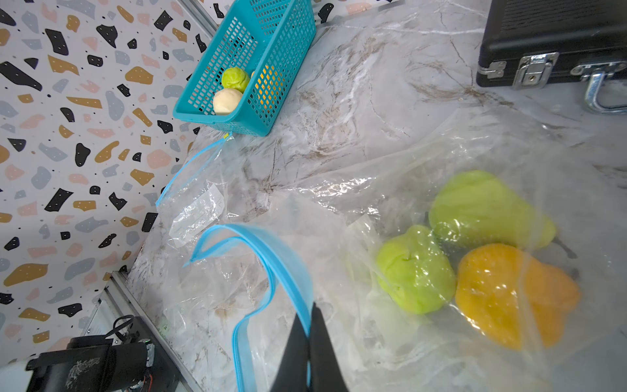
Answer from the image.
Question: Zoomed in at the bottom of this image and scrolling up, which of the pale green pear at (482, 210) or the orange fruit at (508, 292) comes into view first?
A) the pale green pear B) the orange fruit
Answer: B)

Question: Tapping the rounder green fruit at (415, 269) on its right edge sends it which way, toward the centre or away from the centre of the image?
A) toward the centre B) away from the centre
Answer: A)

Question: Which side of the image, left or right, is farther from the rounder green fruit at (415, 269)?
A) right B) left
Answer: B)

Question: If the picture loses rows of pixels from its top, does the orange fruit at (508, 292) outlast the pale green pear at (482, 210)?
A) yes B) no
Answer: A)

